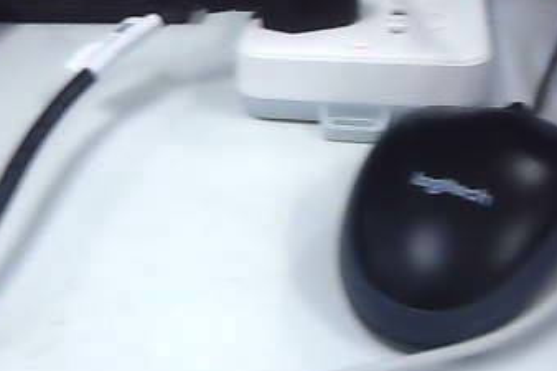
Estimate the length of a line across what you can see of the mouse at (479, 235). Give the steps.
Physical size ≈ 5.9 cm
Edge pixels: (357, 174), (551, 271)
Apparent size = √((551 − 357)² + (271 − 174)²) = 217 px
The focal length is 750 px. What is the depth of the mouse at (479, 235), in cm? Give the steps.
Depth = focal length × physical size / apparent size = 750 × 5.9 / 217 = 20.4 cm
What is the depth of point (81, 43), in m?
0.342
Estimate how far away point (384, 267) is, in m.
0.191
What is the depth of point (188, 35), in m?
0.344
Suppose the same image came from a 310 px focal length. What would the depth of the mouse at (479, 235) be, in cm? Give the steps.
Depth = focal length × physical size / apparent size = 310 × 5.9 / 217 = 8.4 cm
